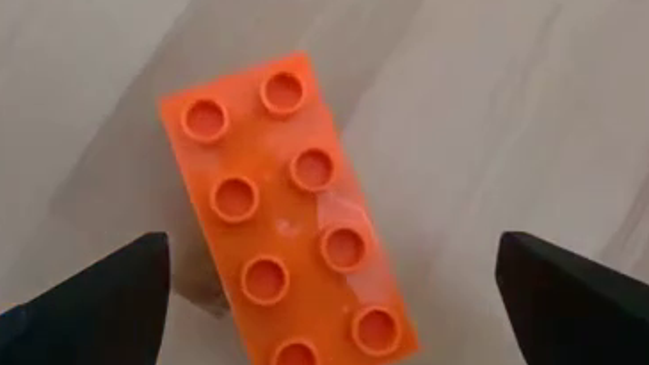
Question: the depth at the orange block located at (324,328), in cm?
Answer: 10.5 cm

Question: In the camera on the hand, the orange block located at (324,328) is how much up or down from the gripper center line, in cm?
Answer: down: 1.0 cm

Question: To get my fingers lined up with the orange block located at (324,328), which way and how far do I move sideways, in cm?
Answer: left: 0.2 cm

